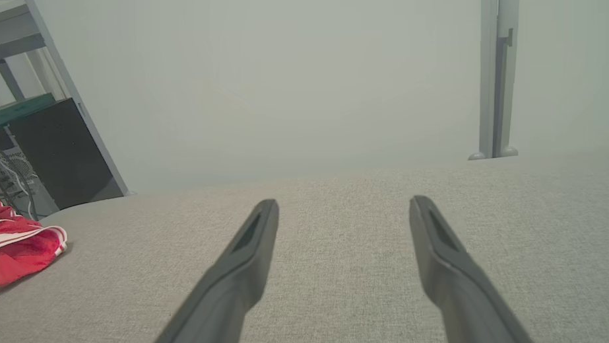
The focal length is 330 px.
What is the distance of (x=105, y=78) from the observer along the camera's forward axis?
81.5 centimetres

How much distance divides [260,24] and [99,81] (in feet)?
1.418

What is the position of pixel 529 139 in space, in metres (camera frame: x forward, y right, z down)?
(0.693, 0.514, -0.072)

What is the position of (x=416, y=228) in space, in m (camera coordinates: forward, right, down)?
(0.095, 0.033, 0.017)

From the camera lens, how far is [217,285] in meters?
0.078

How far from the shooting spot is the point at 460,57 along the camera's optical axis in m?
0.643

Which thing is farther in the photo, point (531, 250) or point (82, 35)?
point (82, 35)

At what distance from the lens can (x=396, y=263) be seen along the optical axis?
0.293 meters

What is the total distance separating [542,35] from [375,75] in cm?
34.2

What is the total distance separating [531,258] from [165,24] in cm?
78.6

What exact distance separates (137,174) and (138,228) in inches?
20.83

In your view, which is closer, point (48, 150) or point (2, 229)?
point (2, 229)

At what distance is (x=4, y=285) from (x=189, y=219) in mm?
207

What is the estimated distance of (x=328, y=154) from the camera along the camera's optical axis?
80.6 cm

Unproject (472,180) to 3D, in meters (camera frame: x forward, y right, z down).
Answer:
(0.390, 0.210, 0.012)

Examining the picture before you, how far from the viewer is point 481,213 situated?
1.076 ft

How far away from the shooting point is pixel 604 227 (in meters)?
0.271

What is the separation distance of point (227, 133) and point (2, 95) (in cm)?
135.1

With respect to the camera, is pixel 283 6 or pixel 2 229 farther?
pixel 283 6

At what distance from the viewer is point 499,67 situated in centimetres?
64.1

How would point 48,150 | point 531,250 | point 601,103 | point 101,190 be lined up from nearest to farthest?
point 531,250 → point 601,103 → point 48,150 → point 101,190

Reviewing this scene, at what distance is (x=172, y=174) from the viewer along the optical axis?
91.5 centimetres

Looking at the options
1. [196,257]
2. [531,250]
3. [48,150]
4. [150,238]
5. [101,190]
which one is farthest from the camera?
[101,190]
